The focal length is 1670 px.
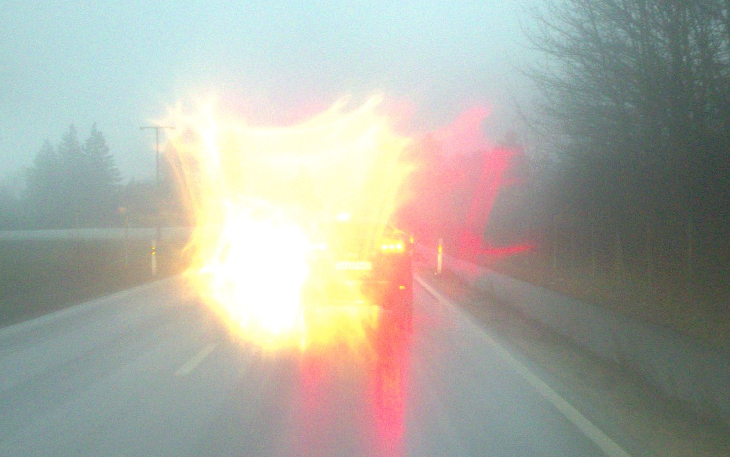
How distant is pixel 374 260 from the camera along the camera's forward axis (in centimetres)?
2343

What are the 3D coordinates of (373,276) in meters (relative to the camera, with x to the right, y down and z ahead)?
(0.12, 0.67, 23.40)

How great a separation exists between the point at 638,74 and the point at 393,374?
16.7 metres

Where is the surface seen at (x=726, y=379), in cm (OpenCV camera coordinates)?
(299, 124, 1380)

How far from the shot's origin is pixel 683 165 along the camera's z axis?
1445 inches

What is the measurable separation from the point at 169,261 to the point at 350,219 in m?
27.6

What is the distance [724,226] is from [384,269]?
17.7m

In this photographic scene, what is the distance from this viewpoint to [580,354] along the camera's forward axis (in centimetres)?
2083

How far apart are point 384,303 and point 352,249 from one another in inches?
35.0

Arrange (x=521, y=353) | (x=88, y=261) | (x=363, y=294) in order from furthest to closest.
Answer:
1. (x=88, y=261)
2. (x=363, y=294)
3. (x=521, y=353)

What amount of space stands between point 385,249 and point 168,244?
1090 inches

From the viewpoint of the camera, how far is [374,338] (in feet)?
77.9

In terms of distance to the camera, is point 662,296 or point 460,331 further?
point 662,296

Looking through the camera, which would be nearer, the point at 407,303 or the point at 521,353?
the point at 521,353

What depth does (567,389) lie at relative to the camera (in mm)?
15045

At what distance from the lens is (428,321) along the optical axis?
23406 mm

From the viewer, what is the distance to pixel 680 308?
3269 cm

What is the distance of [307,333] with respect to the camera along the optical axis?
2340 cm

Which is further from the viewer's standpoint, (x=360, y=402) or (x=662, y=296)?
(x=662, y=296)

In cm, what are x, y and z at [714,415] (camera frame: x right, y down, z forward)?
(305, 162, 1452)

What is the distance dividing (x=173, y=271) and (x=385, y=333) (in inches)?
1082

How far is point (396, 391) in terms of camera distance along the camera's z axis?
2362 cm

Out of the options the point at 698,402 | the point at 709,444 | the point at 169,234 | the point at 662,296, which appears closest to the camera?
the point at 709,444
